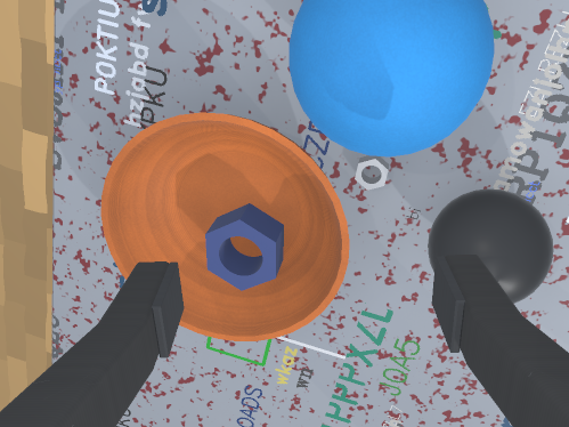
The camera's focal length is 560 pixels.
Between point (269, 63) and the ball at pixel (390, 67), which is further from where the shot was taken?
Point (269, 63).
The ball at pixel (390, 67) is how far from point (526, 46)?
Around 8.2cm.
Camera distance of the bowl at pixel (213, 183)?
Around 25.7cm.
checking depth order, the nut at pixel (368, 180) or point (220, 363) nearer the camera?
The nut at pixel (368, 180).
